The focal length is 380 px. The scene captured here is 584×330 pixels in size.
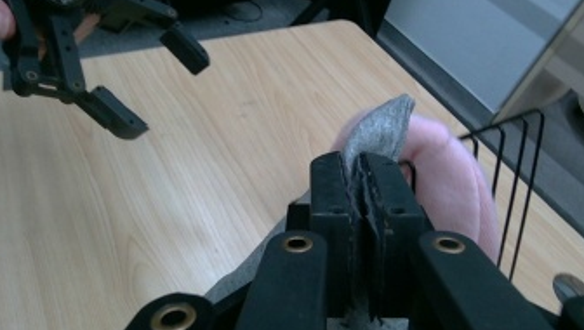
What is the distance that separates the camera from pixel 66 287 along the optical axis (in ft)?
1.077

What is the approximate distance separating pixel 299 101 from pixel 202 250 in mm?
251

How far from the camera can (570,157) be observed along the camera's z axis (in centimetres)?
146.2

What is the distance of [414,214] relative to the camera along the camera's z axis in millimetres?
74

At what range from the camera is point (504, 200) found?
468 mm

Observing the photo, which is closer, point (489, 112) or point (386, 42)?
point (489, 112)

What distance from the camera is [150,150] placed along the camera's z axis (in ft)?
1.417

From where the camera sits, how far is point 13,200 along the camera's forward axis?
37.0 centimetres

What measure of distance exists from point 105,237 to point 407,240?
0.350 m

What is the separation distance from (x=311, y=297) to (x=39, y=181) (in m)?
0.416

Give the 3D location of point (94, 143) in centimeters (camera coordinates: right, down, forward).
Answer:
(-21.4, -2.4, 42.7)

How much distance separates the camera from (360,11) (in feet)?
4.971

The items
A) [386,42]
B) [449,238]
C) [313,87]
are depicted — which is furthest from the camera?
[386,42]

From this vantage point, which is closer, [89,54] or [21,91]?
[21,91]

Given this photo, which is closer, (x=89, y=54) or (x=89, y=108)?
(x=89, y=108)

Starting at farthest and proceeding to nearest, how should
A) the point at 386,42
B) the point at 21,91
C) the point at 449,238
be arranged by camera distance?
1. the point at 386,42
2. the point at 21,91
3. the point at 449,238

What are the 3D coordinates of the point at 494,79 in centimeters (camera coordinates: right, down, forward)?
(79.1, -33.6, 141.3)

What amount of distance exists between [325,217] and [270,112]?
0.435 meters

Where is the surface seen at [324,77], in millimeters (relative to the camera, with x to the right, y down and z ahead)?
(49, -133, 569)

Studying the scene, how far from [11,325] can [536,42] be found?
4.962 feet

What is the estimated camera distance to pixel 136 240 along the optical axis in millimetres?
363

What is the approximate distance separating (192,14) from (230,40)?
3.696ft

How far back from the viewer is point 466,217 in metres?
0.226
